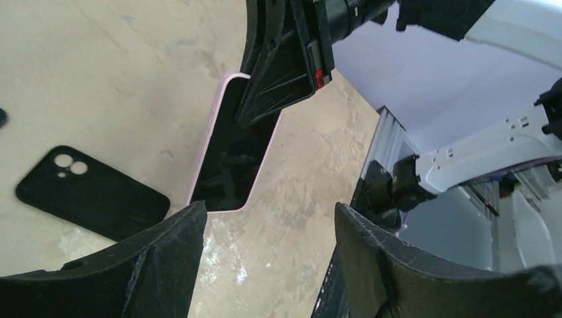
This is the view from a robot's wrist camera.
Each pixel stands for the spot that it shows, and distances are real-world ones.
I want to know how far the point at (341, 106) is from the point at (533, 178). about 110.7 centimetres
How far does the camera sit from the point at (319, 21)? about 23.1 centimetres
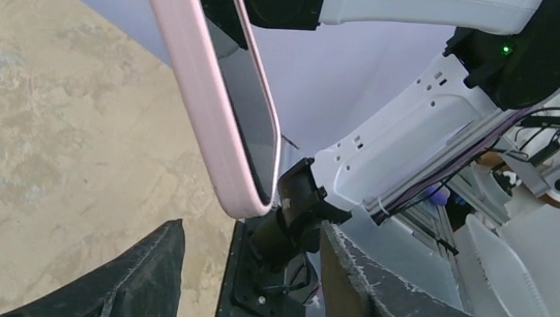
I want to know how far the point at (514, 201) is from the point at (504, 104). about 125.2 centimetres
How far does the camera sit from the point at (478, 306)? about 100.2 centimetres
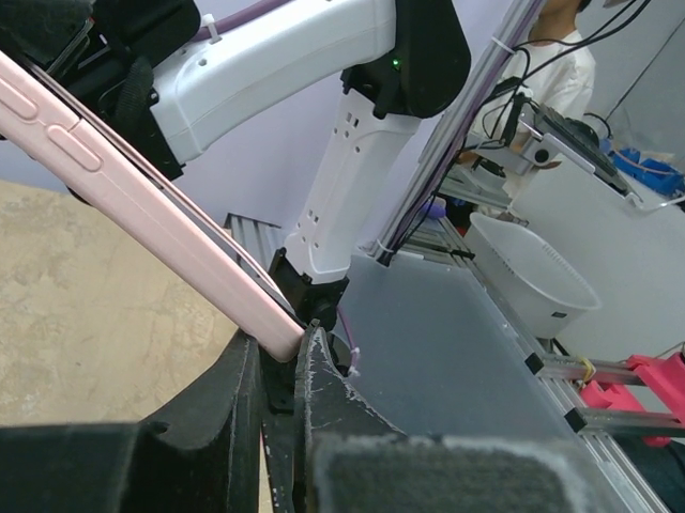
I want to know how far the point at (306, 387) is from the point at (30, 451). about 6.6 centimetres
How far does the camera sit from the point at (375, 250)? about 90.7 centimetres
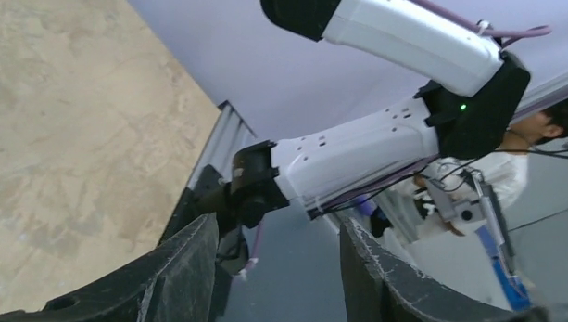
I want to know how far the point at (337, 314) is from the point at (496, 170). about 112.8 centimetres
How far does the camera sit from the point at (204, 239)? about 12.3 centimetres
